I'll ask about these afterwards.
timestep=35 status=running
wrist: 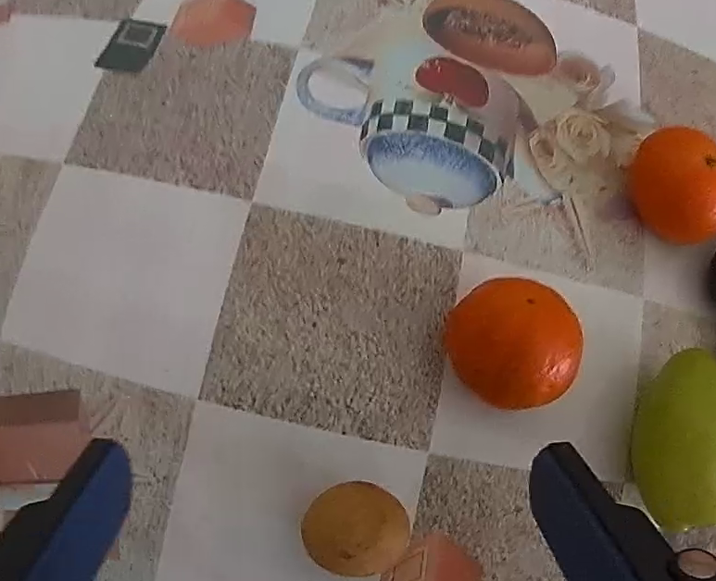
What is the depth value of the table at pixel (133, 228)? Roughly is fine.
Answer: 6 in from the camera.
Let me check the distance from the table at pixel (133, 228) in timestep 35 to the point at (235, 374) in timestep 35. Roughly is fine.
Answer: Somewhere around 2 in.
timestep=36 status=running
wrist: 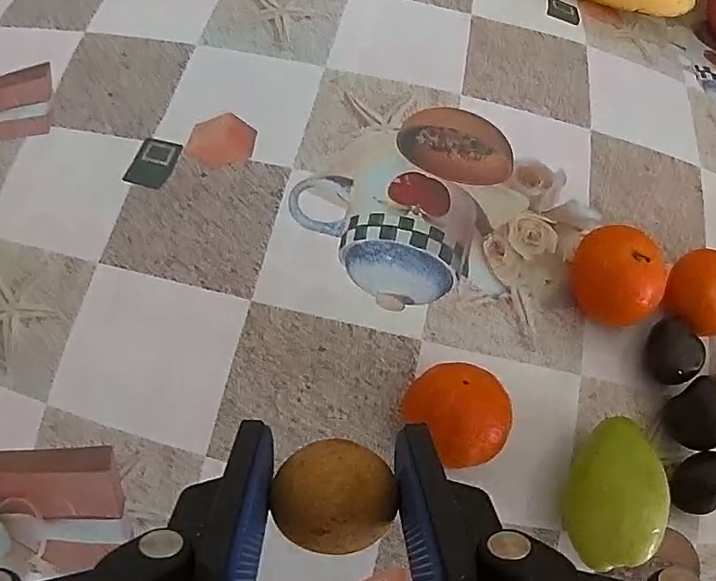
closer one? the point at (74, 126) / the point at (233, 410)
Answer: That would be the point at (233, 410).
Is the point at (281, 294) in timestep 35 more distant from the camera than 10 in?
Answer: Nope
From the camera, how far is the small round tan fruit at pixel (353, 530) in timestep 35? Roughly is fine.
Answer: The camera is 5 in from the small round tan fruit at pixel (353, 530) in timestep 35.
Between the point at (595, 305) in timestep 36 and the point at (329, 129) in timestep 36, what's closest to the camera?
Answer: Looks like the point at (595, 305) in timestep 36.
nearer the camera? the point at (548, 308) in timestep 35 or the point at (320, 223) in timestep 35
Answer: Should be the point at (548, 308) in timestep 35.
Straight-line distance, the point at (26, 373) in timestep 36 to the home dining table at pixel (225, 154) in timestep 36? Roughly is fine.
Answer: Straight line: 5 in.
